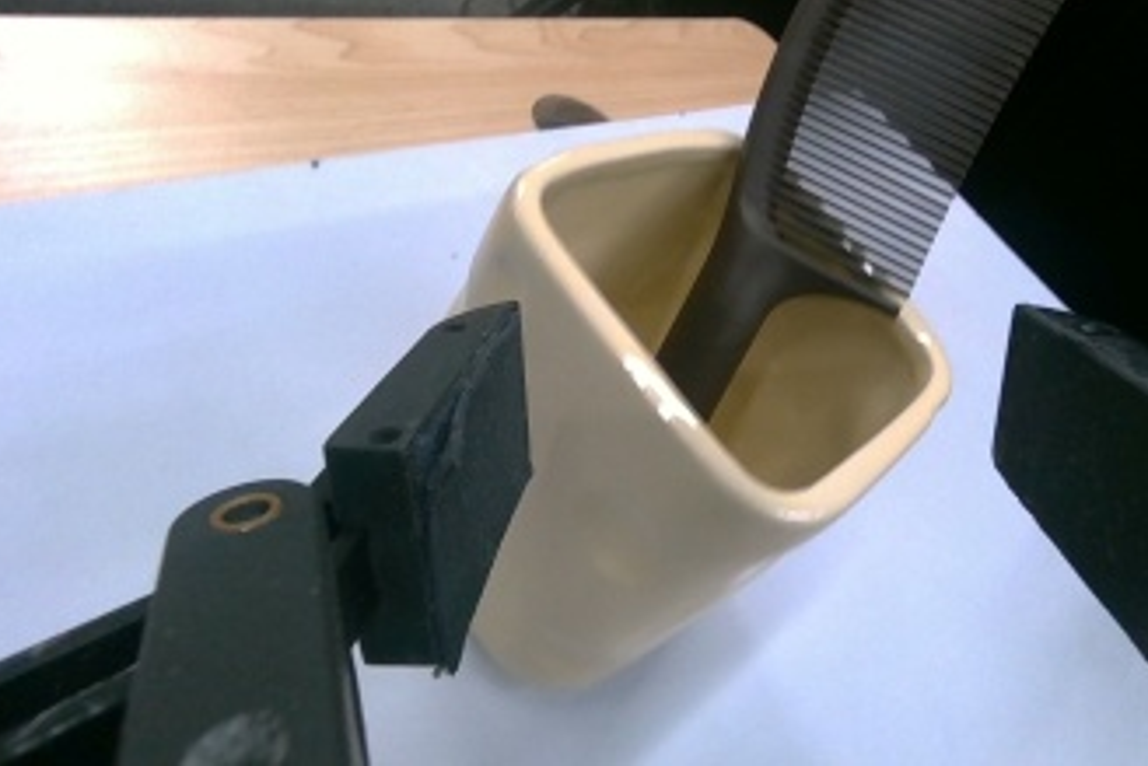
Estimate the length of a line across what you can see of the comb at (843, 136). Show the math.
Real span: about 4.7 cm
Edge pixels: (760, 91), (953, 197)
Span in pixels = sqrt((953 - 760)^2 + (197 - 91)^2) = 220 px
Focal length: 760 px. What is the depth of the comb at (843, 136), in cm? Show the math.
Depth = focal length * real span / span in pixels = 760 * 4.7 / 220 = 16.2 cm
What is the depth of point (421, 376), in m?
0.082
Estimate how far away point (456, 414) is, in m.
0.078
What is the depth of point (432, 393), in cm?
7.7
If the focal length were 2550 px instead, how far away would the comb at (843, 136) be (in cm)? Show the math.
Depth = focal length * real span / span in pixels = 2550 * 4.7 / 220 = 54.5 cm
